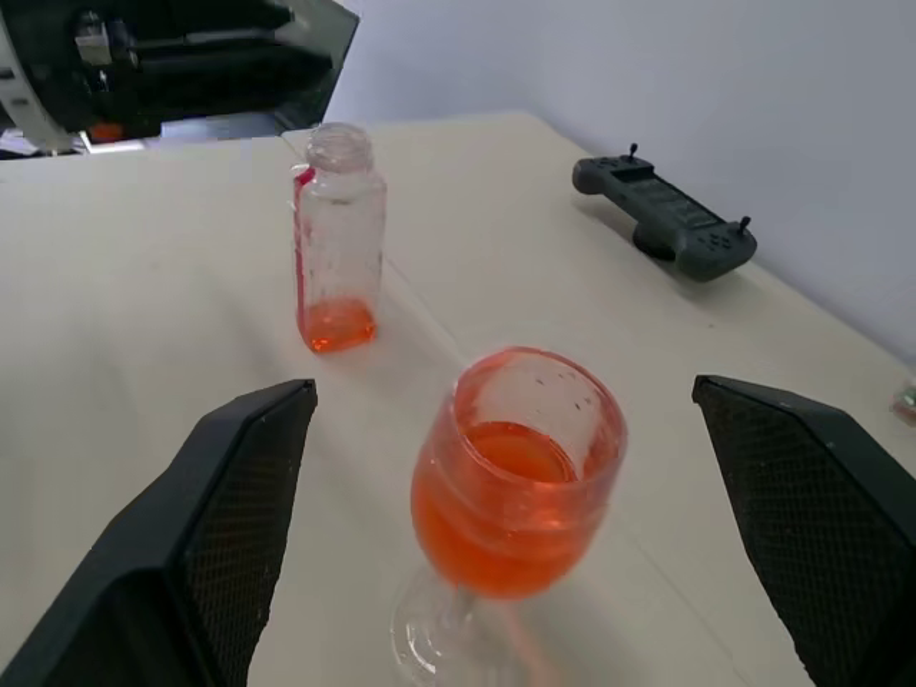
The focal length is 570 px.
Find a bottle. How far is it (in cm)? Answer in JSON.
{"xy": [338, 186], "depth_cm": 32.7}
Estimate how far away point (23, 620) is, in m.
0.262
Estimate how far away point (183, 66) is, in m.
0.207
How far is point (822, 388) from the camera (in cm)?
48.4
